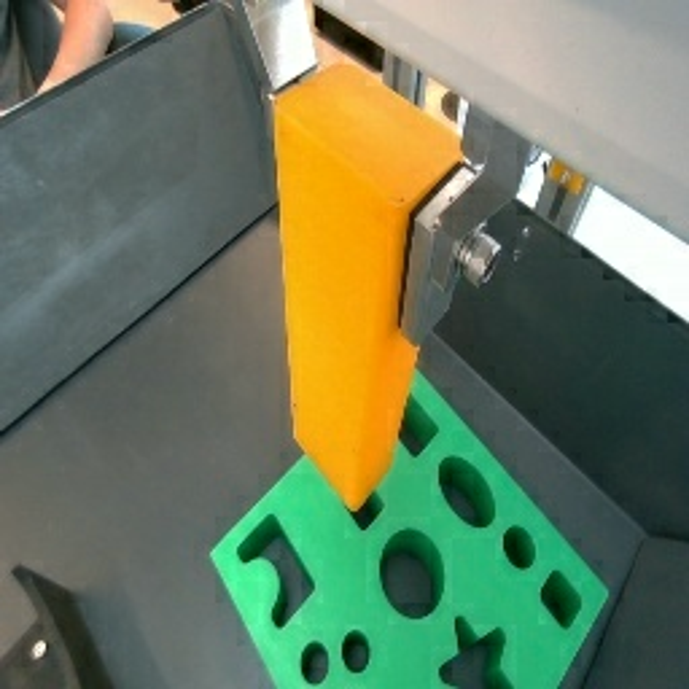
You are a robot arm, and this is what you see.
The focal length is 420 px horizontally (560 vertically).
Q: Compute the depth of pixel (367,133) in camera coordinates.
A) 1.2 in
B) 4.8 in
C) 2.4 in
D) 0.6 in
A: B) 4.8 in
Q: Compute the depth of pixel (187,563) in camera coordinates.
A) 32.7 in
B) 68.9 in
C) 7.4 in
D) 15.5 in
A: D) 15.5 in
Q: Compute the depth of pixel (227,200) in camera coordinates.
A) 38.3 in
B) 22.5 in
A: B) 22.5 in
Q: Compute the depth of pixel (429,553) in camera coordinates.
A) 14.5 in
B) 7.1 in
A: A) 14.5 in
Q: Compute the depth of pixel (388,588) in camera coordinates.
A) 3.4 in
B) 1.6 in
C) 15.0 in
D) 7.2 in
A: C) 15.0 in
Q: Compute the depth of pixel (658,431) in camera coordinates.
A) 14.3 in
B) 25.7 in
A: A) 14.3 in
